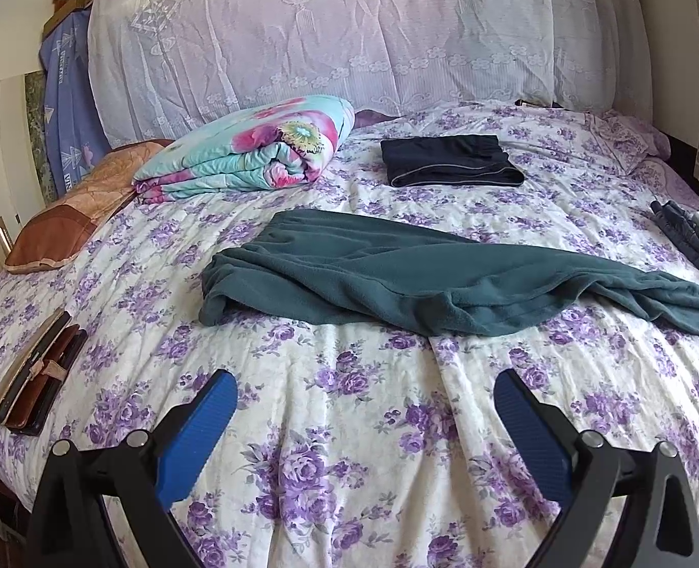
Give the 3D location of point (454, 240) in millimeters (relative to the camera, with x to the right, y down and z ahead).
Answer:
(125, -52, 358)

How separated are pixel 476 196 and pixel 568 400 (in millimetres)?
372

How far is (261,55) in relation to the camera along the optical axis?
70.2 centimetres

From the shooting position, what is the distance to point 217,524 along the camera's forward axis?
0.129 metres

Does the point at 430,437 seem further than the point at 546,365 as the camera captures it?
No

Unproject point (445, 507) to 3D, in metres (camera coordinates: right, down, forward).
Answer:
(0.052, 0.124, 0.136)

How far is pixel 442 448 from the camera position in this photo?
0.549 feet

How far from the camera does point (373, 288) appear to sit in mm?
271

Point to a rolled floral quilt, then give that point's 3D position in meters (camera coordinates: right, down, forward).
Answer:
(255, 150), at (-0.172, -0.239, 0.513)

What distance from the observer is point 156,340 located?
25.4cm

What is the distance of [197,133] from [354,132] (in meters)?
0.424

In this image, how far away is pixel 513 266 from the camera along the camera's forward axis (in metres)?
0.282

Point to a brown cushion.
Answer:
(61, 226)

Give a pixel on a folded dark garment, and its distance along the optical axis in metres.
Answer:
(448, 160), 0.523 metres

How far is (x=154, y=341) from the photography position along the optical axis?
253 mm

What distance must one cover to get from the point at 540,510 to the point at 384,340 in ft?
0.584

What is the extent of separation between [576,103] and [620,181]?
29.4 cm

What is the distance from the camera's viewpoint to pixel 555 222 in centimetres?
37.7

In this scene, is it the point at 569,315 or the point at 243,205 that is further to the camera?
the point at 243,205

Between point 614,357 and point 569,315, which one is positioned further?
point 569,315
